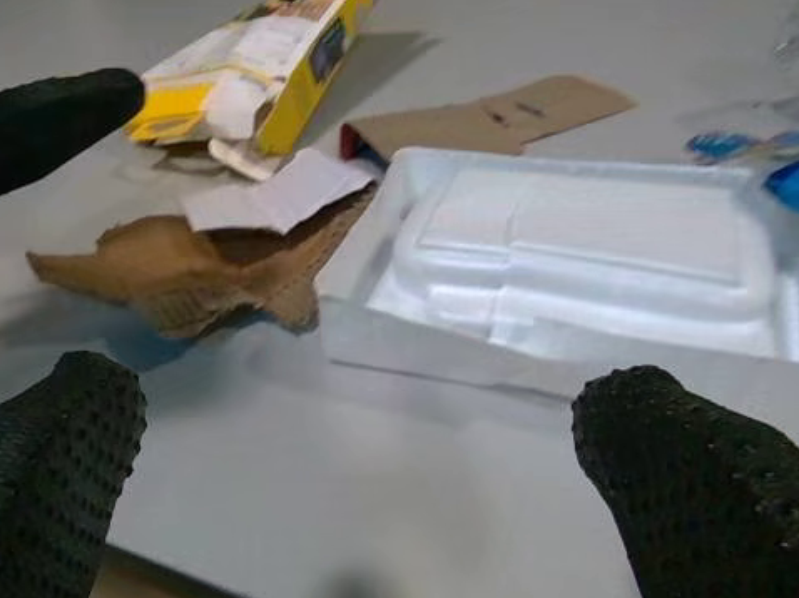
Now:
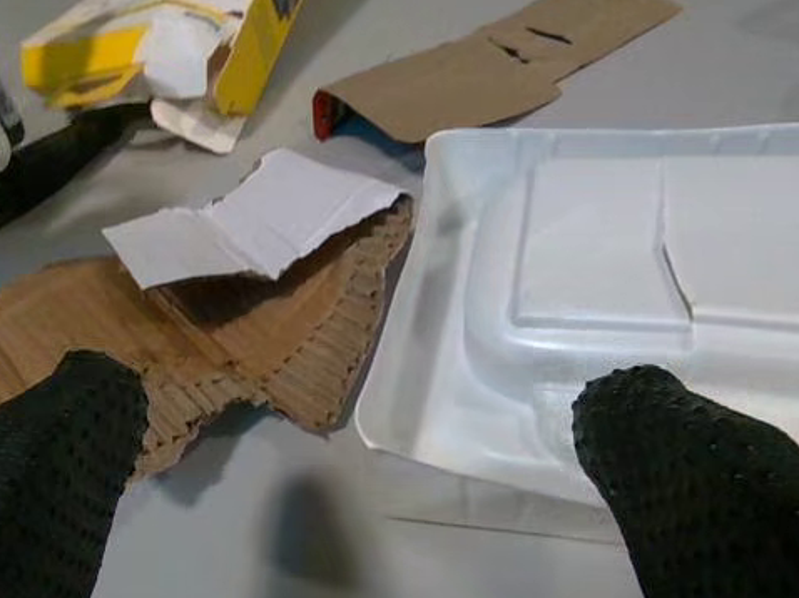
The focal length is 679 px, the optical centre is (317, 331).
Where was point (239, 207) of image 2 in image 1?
[271, 193]
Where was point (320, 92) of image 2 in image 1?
[345, 125]
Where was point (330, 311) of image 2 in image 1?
[317, 257]
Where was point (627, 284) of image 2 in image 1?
[485, 233]
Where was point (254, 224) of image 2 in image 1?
[278, 202]
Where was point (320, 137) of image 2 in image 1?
[342, 162]
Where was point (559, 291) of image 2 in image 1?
[444, 235]
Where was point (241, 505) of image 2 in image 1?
[237, 356]
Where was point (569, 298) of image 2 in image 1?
[448, 238]
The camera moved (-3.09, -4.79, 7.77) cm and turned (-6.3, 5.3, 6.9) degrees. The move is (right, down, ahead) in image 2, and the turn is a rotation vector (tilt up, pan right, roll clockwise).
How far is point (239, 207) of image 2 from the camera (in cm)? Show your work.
Match in image 1: (271, 193)
Lens distortion: small
With the camera's turn undone = (271, 193) rotated by (6.3, -5.3, -6.9) degrees = (184, 122)
Disparity in y = 122 - 207 = -85 px
Pixels from centre = 122 - 331 = -209 px
Depth = (focal length * move down - pixels from centre * move ahead) / disparity = (679 * (-4.79) - (-209) * 7.77) / (-85) = (-3252.41 - (-1623.93)) / (-85) = -1628.48 / (-85) = 19.2 cm
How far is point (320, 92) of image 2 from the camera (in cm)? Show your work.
Match in image 1: (345, 125)
Lens distortion: small
With the camera's turn undone = (345, 125) rotated by (6.3, -5.3, -6.9) degrees = (251, 42)
Disparity in x = 251 - 320 = -69 px
Pixels from centre = 251 - 317 = -66 px
Depth = (focal length * move right - pixels from centre * move ahead) / disparity = (679 * (-3.09) - (-66) * 7.77) / (-69) = (-2098.11 - (-512.82)) / (-69) = -1585.29 / (-69) = 23.0 cm
